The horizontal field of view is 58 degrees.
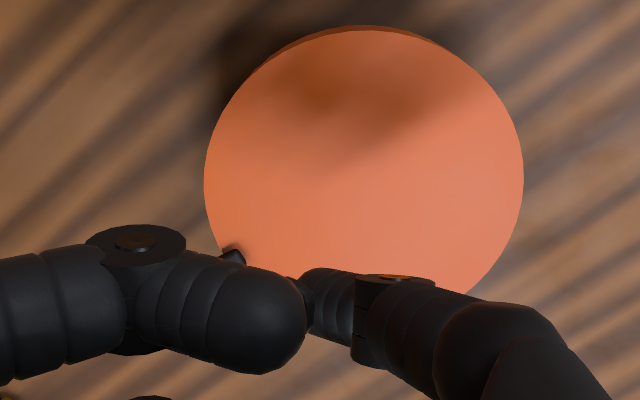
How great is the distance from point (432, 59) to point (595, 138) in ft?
0.330

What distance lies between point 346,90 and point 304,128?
0.060ft

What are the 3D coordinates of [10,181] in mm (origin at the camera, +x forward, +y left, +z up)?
(250, 134, 8)

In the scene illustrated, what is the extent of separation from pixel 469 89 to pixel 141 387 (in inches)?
8.58

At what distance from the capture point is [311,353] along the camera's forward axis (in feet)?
0.921

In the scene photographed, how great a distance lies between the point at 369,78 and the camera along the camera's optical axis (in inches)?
7.10

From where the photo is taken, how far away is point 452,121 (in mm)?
185

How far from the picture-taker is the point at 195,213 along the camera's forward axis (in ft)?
0.833

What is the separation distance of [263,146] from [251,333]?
4.51 inches

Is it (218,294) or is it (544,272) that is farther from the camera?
(544,272)

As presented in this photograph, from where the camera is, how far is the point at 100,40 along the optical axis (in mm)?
227

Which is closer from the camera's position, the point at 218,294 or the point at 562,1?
the point at 218,294

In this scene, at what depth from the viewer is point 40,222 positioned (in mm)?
257

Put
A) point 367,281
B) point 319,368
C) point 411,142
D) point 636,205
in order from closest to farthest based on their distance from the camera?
point 367,281, point 411,142, point 636,205, point 319,368

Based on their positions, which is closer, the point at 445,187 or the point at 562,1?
the point at 445,187

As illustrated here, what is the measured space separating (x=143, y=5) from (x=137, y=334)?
16.7cm

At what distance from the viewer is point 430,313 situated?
0.293ft

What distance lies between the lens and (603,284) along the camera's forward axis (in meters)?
0.263

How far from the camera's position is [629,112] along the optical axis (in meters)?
0.233

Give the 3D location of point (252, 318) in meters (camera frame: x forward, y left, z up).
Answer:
(0.082, 0.010, -0.017)

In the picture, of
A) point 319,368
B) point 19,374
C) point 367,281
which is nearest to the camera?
point 19,374

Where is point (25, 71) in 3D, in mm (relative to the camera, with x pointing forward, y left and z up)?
(232, 119, 52)

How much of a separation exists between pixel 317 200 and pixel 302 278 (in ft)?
0.226
